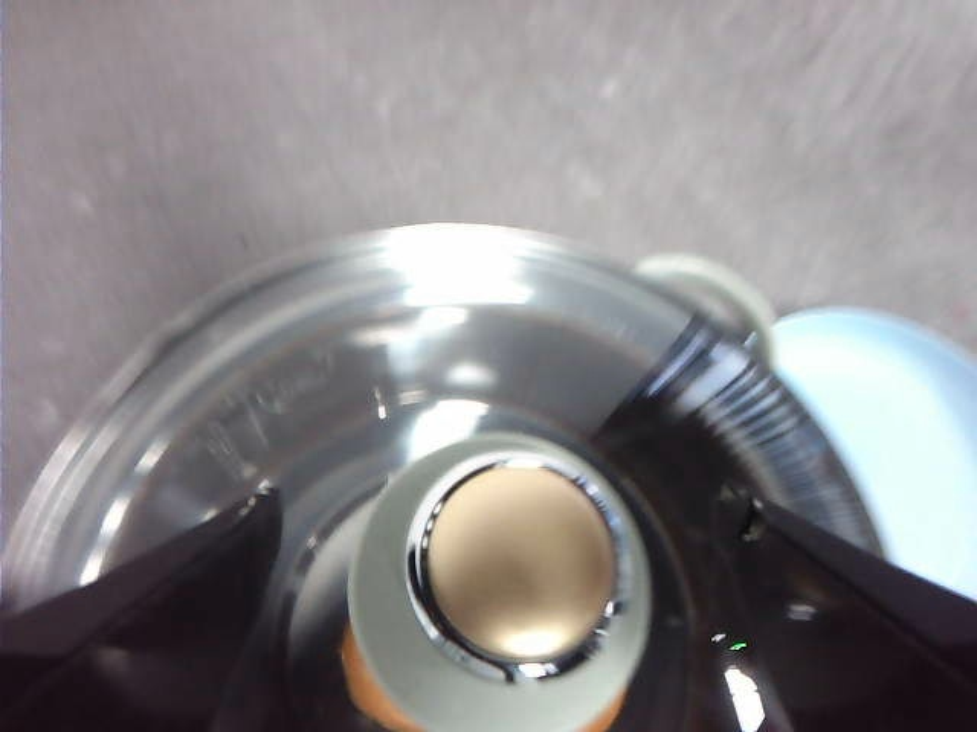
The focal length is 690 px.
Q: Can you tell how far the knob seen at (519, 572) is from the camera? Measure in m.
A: Around 0.145 m.
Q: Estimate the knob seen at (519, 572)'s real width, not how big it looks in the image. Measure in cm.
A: 4.0 cm or so.
